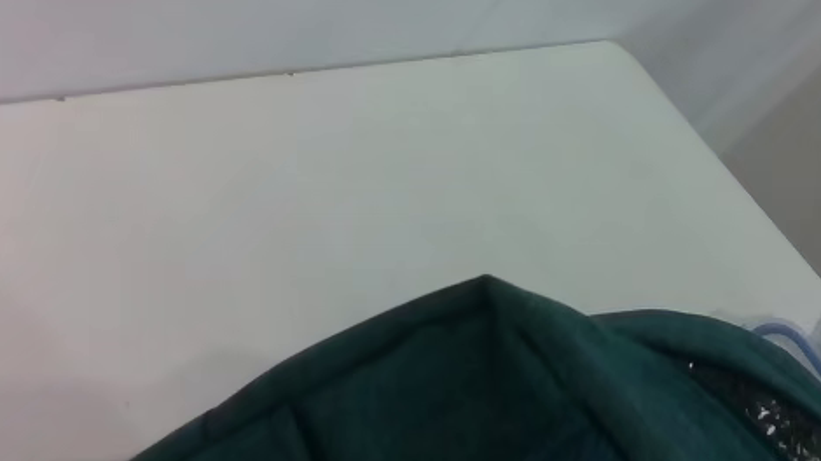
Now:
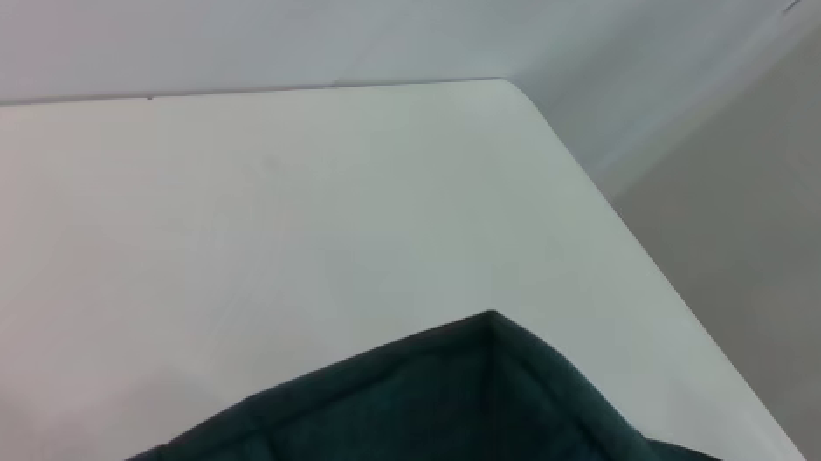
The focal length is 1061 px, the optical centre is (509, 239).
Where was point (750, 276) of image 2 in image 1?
out of view
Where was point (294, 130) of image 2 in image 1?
[417, 97]
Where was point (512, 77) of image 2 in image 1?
[617, 38]
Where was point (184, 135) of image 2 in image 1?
[320, 106]
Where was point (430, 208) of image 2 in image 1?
[545, 166]
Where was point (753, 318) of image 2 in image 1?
out of view
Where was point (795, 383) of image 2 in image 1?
out of view
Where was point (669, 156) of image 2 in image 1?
[777, 109]
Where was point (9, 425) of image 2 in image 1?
[195, 363]
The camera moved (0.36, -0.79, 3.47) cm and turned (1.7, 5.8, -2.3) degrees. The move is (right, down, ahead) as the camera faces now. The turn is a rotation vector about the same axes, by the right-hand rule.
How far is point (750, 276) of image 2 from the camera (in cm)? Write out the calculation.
In image 1: out of view, so can't triangulate
Depth by eye ≈ 154.2 cm
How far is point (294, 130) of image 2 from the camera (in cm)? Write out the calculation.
In image 1: (417, 97)
Lens distortion: small
With the camera's turn undone = (417, 97) rotated by (-1.7, -5.8, 2.3) degrees = (313, 121)
Parallax in x = 313 - 294 = 19 px
Pixels from centre = 313 - 509 = -196 px
Depth = (focal length * move right - pixels from centre * move ahead) / parallax = (1061 * 0.36 - (-196) * 3.47) / 19 = (381.96 - (-680.12)) / 19 = 1062.08 / 19 = 55.9 cm
